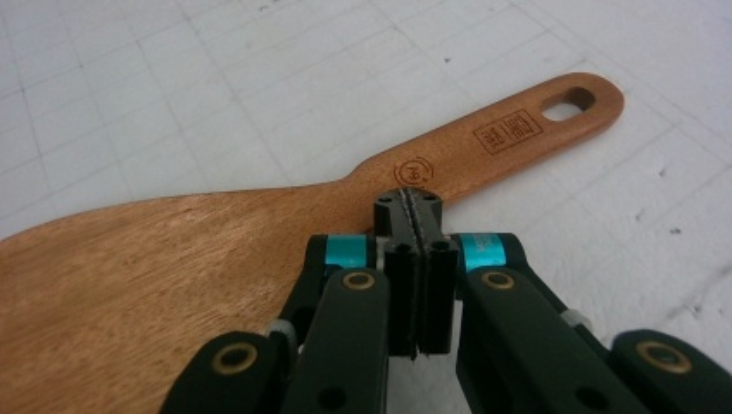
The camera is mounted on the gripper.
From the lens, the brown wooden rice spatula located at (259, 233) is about 96 mm away.
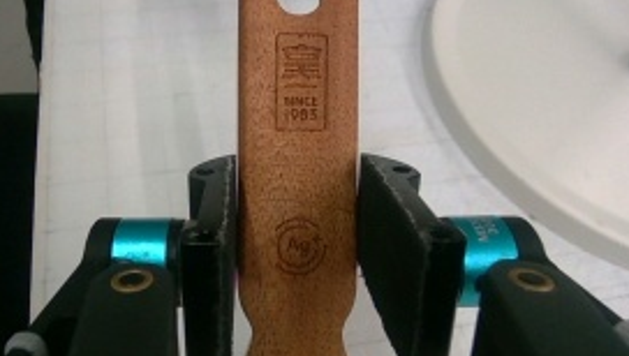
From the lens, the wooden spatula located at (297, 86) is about 99 mm away.
